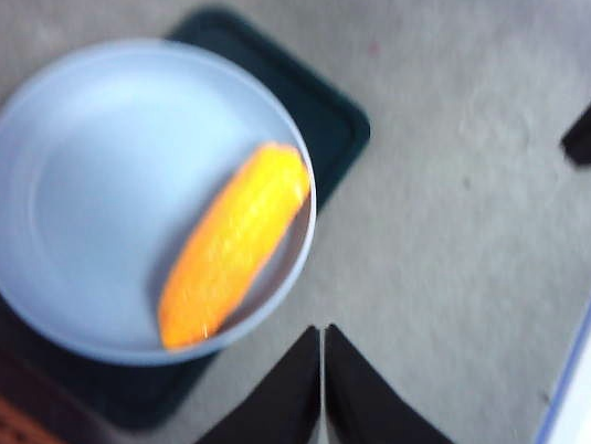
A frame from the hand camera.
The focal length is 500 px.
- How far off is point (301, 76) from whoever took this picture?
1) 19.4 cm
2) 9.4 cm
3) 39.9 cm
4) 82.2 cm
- 3
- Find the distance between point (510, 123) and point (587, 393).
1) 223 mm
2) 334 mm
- 1
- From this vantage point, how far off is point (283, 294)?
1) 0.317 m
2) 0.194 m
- 1
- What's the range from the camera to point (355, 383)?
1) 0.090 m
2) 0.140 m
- 1
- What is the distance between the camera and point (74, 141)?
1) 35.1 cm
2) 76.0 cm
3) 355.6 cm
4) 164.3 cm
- 1
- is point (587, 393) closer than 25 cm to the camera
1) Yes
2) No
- 2
